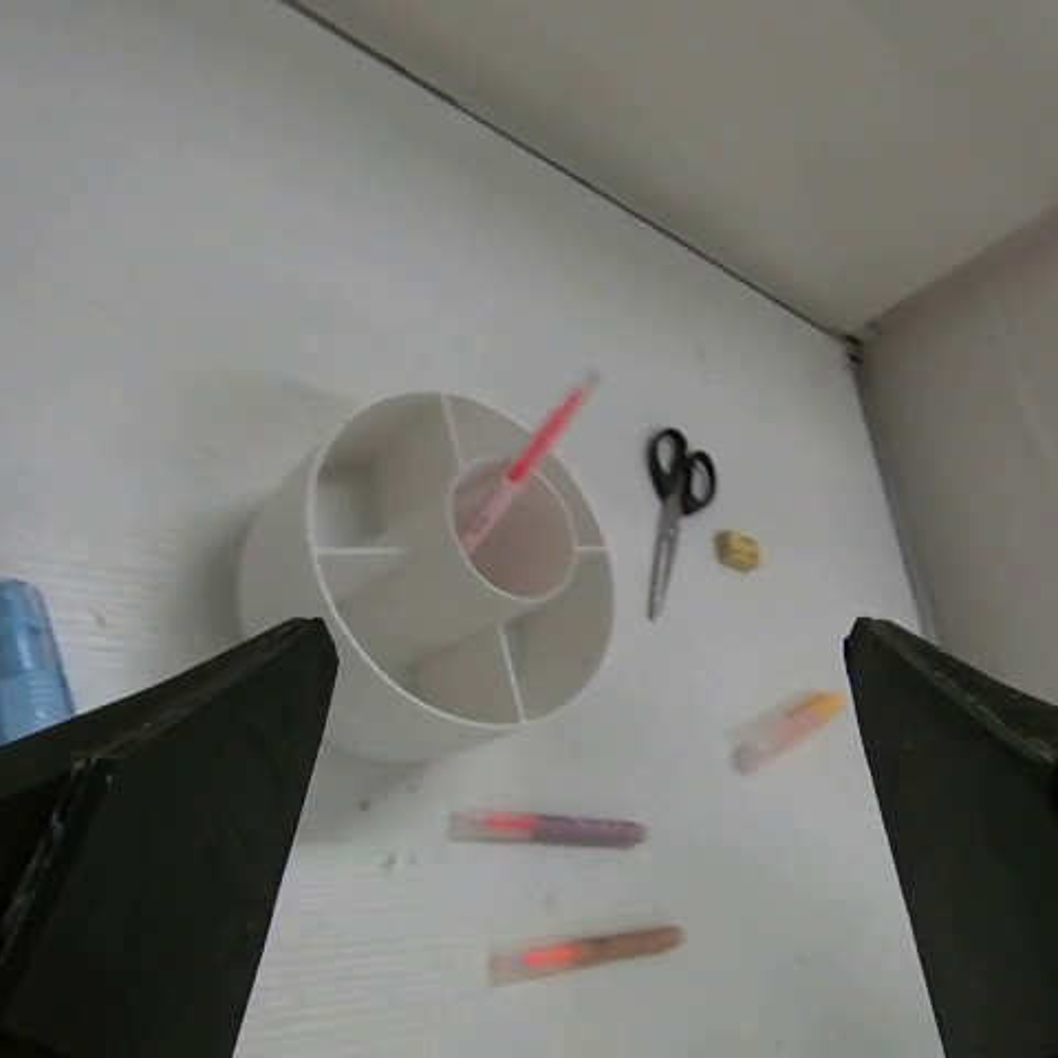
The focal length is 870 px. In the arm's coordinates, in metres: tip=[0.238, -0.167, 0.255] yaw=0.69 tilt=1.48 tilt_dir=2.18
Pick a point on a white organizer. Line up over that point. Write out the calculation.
White organizer: pixel (463, 649)
Spot straight below the gripper: (140, 862)
Gap right in the picture: about 0.083 m
Gap up in the picture: about 0.085 m
Picture right, in the arm's axes = (cos(yaw), sin(yaw)) = (cos(0.69), sin(0.69)) = (0.771, 0.637)
Picture up, in the arm's axes = (-sin(yaw), cos(yaw)) = (-0.637, 0.771)
Move = gap right * picture right + gap up * picture up = 0.083 * (0.771, 0.637) + 0.085 * (-0.637, 0.771) = (0.010, 0.118) m
Target = tip + move = (0.238, -0.167) + (0.010, 0.118) = (0.248, -0.049) m
Length of the move = sqrt(0.010^2 + 0.118^2) = 0.118 m
Lined up before moving (within 0.02 m)? 0.118 >= 0.02, so no
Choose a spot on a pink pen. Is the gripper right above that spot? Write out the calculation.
Pink pen: pixel (477, 527)
Spot straight below the gripper: (140, 862)
Gap right in the picture: about 0.067 m
Gap up in the picture: about 0.125 m
Picture right, in the arm's axes = (cos(yaw), sin(yaw)) = (cos(0.69), sin(0.69)) = (0.771, 0.637)
Picture up, in the arm's axes = (-sin(yaw), cos(yaw)) = (-0.637, 0.771)
Move = gap right * picture right + gap up * picture up = 0.067 * (0.771, 0.637) + 0.125 * (-0.637, 0.771) = (-0.028, 0.139) m
Target = tip + move = (0.238, -0.167) + (-0.028, 0.139) = (0.210, -0.028) m
Length of the move = sqrt((-0.028)^2 + 0.139^2) = 0.142 m
Lined up (within 0.02 m)? 0.142 >= 0.02, so no
